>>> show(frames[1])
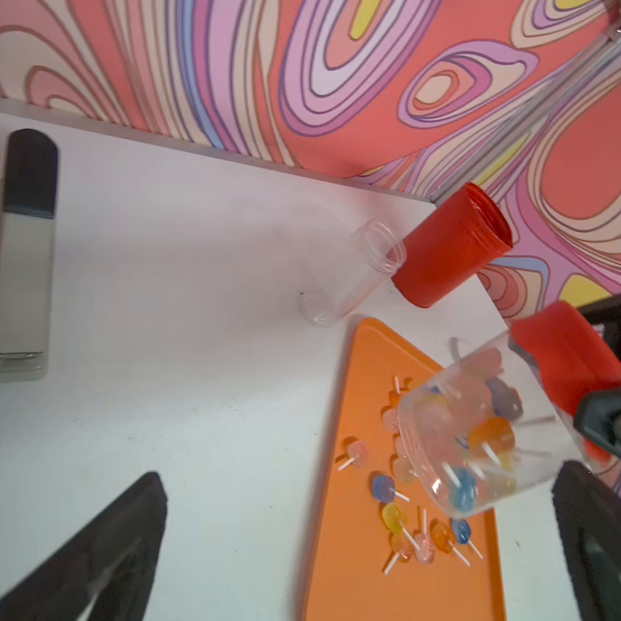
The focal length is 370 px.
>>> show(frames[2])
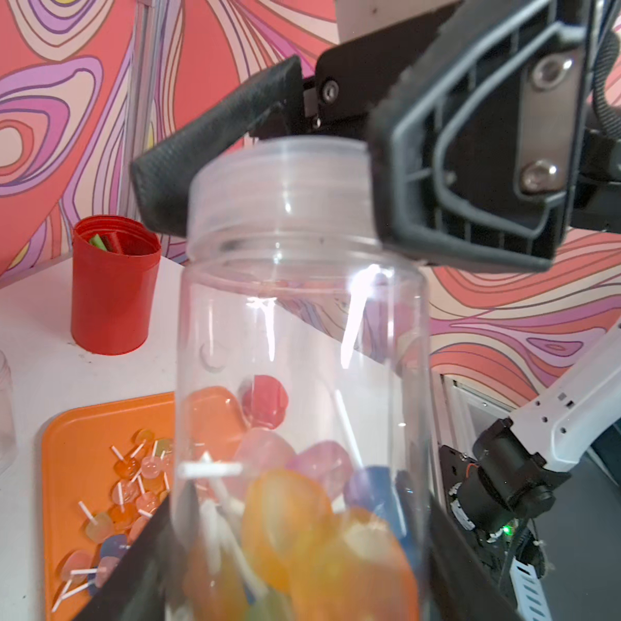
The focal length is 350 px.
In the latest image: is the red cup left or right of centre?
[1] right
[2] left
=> 2
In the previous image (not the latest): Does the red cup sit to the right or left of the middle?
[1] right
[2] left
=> 1
